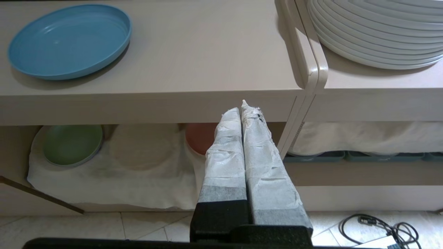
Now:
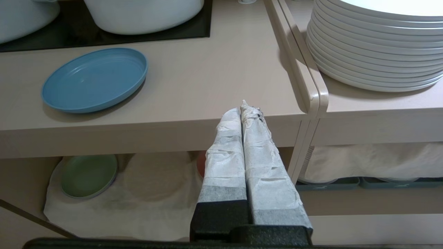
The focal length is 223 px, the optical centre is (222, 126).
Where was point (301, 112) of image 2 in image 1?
[298, 87]
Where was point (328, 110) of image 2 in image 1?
[326, 86]
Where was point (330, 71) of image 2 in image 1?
[331, 43]
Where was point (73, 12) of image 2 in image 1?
out of view
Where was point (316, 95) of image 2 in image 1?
[315, 70]
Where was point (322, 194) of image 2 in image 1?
[308, 165]
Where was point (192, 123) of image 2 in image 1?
[182, 96]
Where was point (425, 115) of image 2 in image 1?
[422, 95]
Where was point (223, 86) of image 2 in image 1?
[215, 55]
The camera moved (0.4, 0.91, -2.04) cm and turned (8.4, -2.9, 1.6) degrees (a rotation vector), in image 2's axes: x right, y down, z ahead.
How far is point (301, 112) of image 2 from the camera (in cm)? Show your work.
Same point in image 1: (298, 87)
Lens distortion: small
Corrected for the turn = (298, 87) rotated by (-8.4, 2.9, -1.6) degrees = (309, 117)
Parallax in x = 309 - 301 = 8 px, too small to triangulate
Depth ~ 35.1 cm
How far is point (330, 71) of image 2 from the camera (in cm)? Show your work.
Same point in image 1: (331, 43)
Lens distortion: small
Corrected for the turn = (331, 43) rotated by (-8.4, 2.9, -1.6) degrees = (338, 74)
Parallax in x = 338 - 330 = 8 px, too small to triangulate
Depth ~ 37.6 cm
